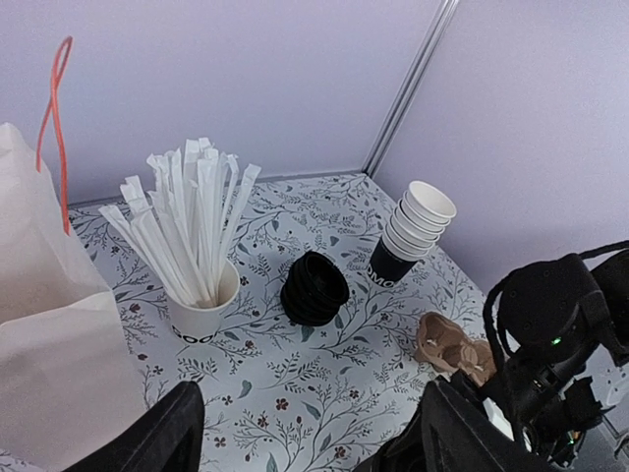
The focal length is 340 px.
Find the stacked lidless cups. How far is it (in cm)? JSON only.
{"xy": [413, 236], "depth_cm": 49.9}
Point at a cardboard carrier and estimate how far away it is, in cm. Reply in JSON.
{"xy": [452, 349], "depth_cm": 51.2}
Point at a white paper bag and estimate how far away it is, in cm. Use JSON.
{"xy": [49, 374], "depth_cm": 13.1}
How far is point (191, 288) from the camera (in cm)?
33.9
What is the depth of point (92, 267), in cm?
14.4
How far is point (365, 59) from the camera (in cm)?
67.0
